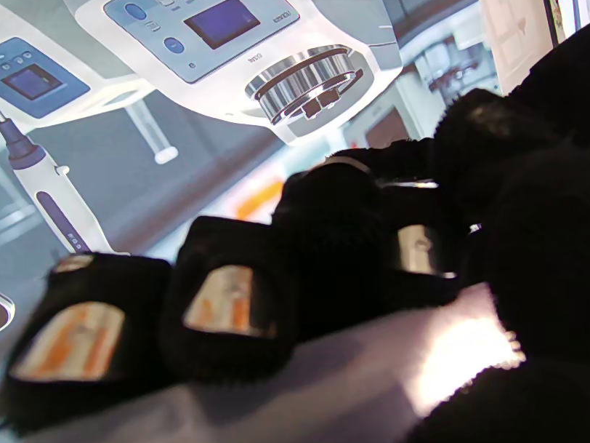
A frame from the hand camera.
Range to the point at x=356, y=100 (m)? around 0.904 meters
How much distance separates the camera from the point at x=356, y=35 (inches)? around 36.3 inches
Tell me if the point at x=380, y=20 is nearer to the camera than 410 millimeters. no
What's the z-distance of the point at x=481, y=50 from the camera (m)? around 1.160 meters
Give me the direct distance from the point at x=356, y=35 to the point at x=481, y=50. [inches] around 18.6 inches
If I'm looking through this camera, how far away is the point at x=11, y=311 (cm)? around 49.2 centimeters
